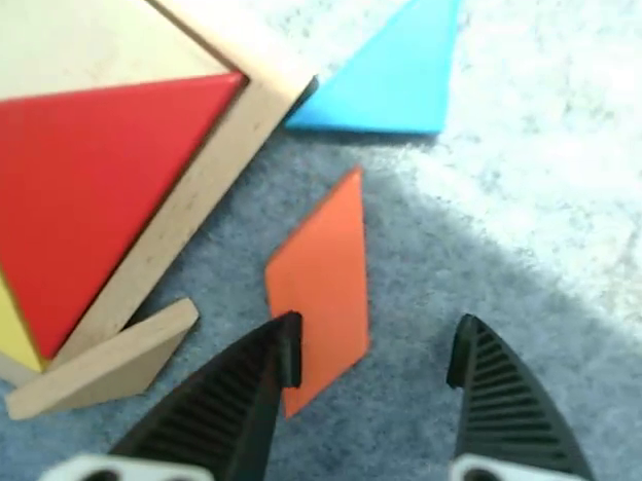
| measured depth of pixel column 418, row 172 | 11.4 centimetres. |
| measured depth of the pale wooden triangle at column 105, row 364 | 12.2 centimetres. |
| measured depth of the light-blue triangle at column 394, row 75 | 9.6 centimetres. |
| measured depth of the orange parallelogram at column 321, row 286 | 12.0 centimetres. |
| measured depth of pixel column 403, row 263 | 12.3 centimetres. |
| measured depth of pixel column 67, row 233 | 11.3 centimetres. |
